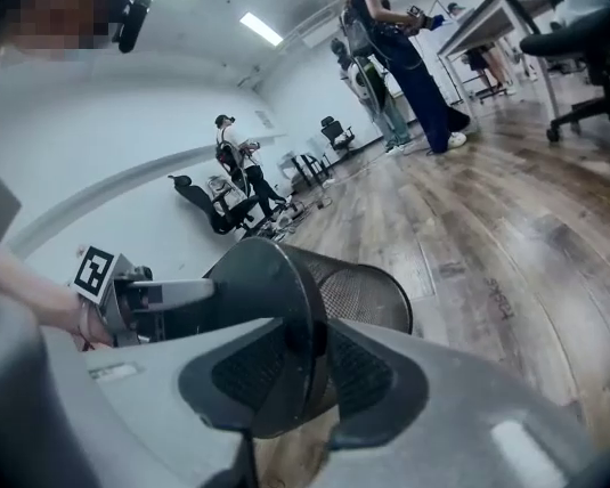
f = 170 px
What's the range from the camera to the surface at (145, 260) (meters)?
Answer:
1.34m.
How much distance separates the camera from the surface at (196, 116) (meters)?
Answer:
2.09m.
How far into the scene is the surface at (205, 196), counting from the camera (meters)?
Answer:
1.85m.
I'd like to know how much farther the surface at (278, 114) is than the surface at (374, 217) from where the camera is. Report lengths in meters.
Answer:
3.35m.
Along the viewing direction, how far away is the surface at (366, 98) (meters)?
Answer:
1.54m.
What's the range from the camera to the surface at (298, 224) (meters)?
Answer:
1.54m.
